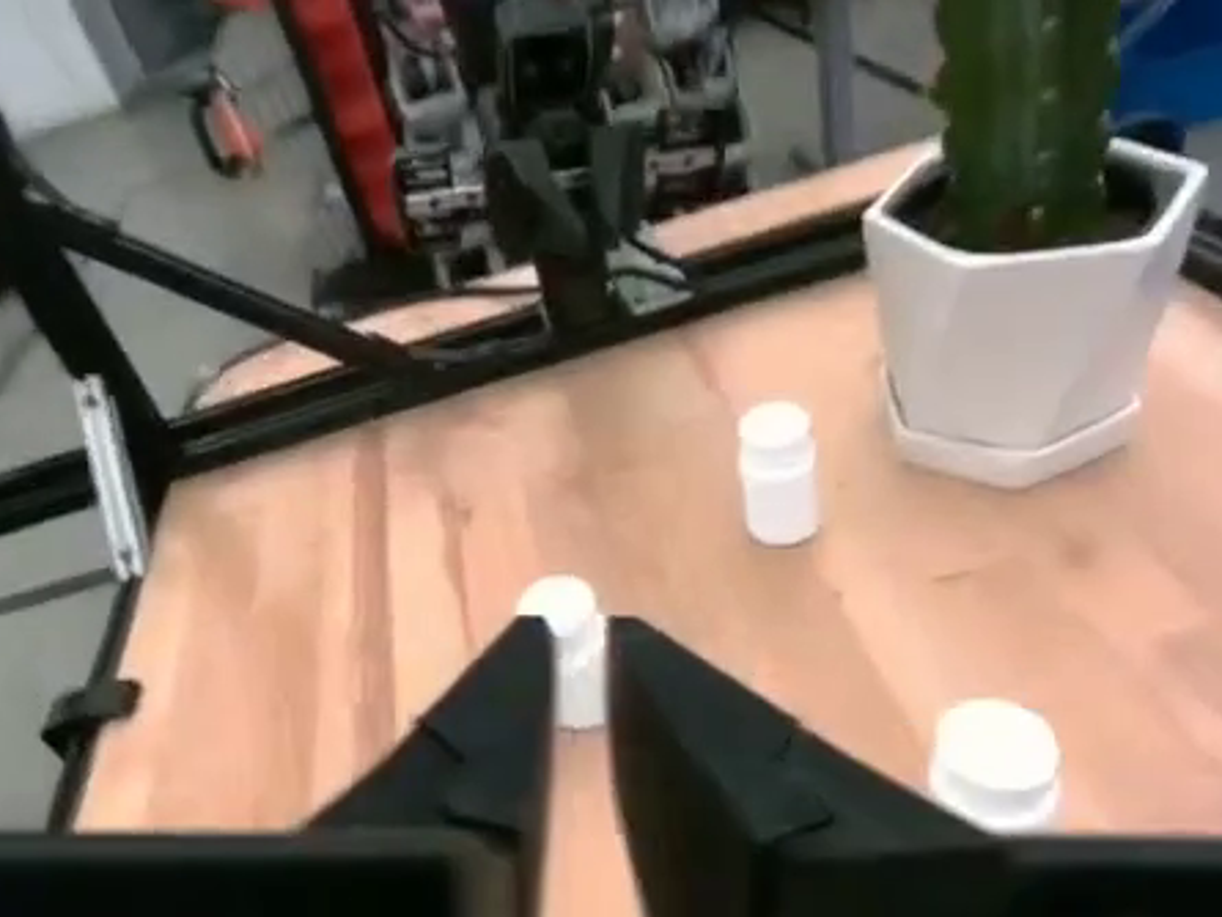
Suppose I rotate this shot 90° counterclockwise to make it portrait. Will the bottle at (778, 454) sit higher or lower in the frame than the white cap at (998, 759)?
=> lower
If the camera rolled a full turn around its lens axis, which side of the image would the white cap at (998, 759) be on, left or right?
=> right
